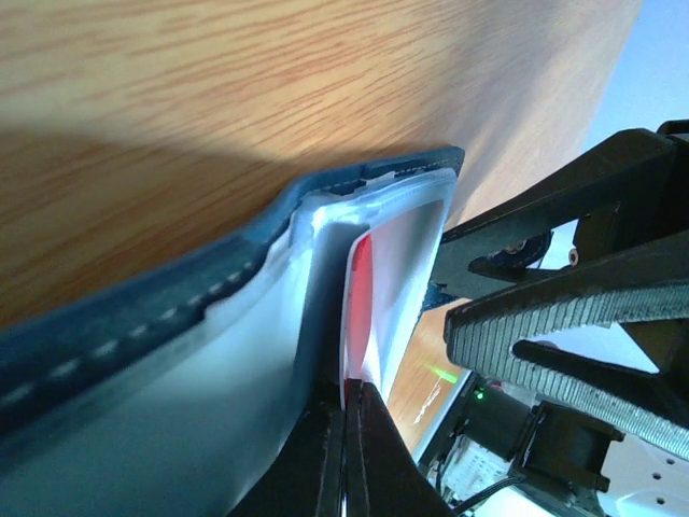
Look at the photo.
- Camera distance of the red card?
- about 3.3 inches
